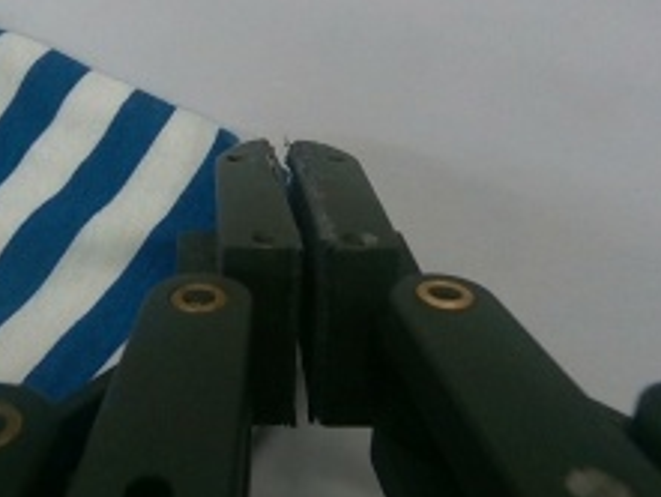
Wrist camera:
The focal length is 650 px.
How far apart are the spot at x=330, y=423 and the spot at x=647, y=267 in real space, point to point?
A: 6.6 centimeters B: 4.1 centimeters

A

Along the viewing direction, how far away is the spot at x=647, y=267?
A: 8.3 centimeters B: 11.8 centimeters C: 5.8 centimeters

B

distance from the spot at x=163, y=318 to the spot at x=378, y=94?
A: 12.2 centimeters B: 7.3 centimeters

B

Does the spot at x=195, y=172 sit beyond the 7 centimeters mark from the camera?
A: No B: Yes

B

